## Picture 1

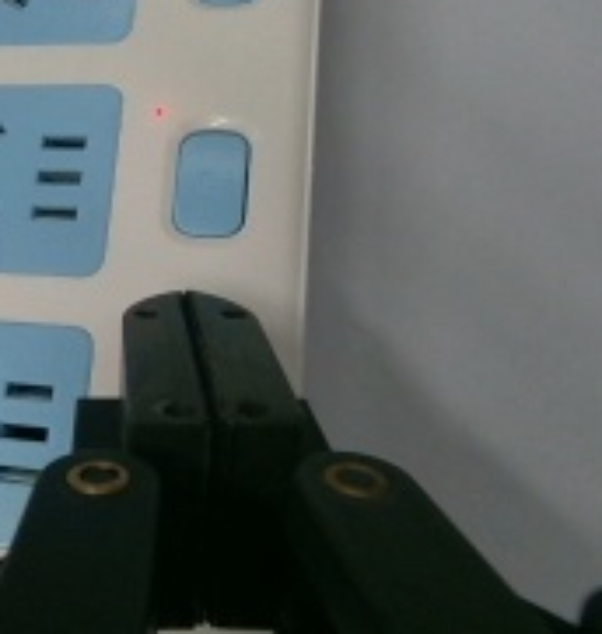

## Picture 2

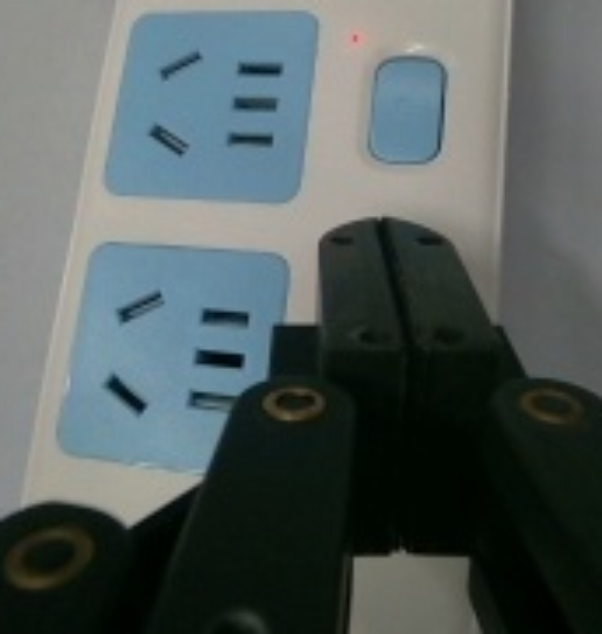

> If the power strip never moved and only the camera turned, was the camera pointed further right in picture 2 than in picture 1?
No
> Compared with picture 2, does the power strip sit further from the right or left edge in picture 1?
Right
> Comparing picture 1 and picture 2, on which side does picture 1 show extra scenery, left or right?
Right
